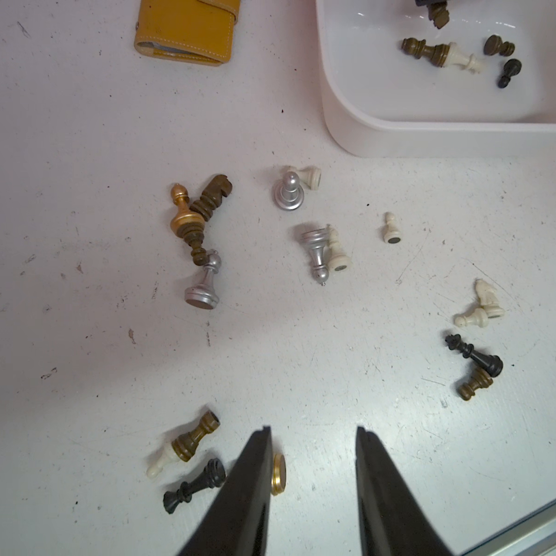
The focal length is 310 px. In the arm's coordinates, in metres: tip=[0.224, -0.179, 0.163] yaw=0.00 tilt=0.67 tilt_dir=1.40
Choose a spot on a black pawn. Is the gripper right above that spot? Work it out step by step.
Black pawn: at (509, 72)
Where the gripper would land: (284, 381)
Gap right in the picture ≈ 0.212 m
Gap up in the picture ≈ 0.269 m
Picture right, in the arm's axes = (cos(yaw), sin(yaw)) = (cos(0.00), sin(0.00)) = (1.000, 0.000)
Picture up, in the arm's axes = (-sin(yaw), cos(yaw)) = (0.000, 1.000)
Move = gap right * picture right + gap up * picture up = 0.212 * (1.000, 0.000) + 0.269 * (0.000, 1.000) = (0.212, 0.269) m
New position = tip + move = (0.224, -0.179) + (0.212, 0.269) = (0.436, 0.090) m
Length of the move = sqrt(0.212^2 + 0.269^2) = 0.342 m
Lined up (within 0.02 m)? 0.342 >= 0.02, so no
